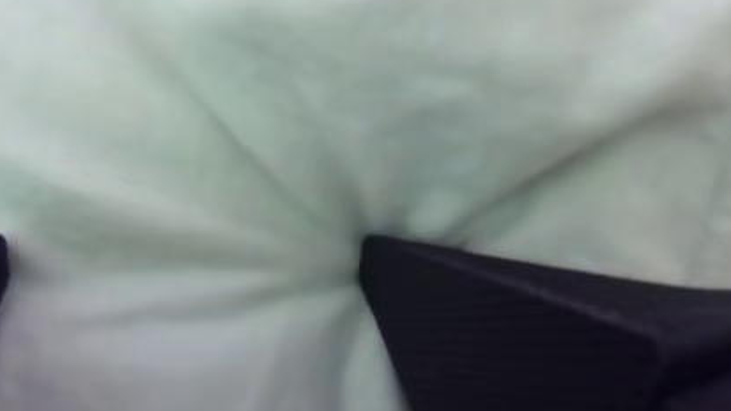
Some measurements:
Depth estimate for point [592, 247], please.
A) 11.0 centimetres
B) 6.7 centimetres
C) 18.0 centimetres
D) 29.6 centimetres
A
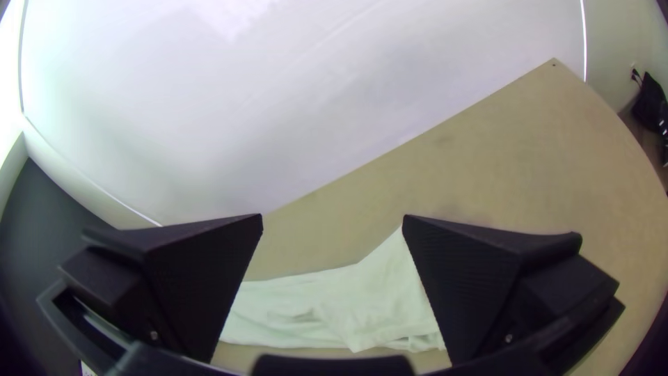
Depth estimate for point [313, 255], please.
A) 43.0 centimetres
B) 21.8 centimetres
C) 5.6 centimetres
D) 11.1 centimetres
A
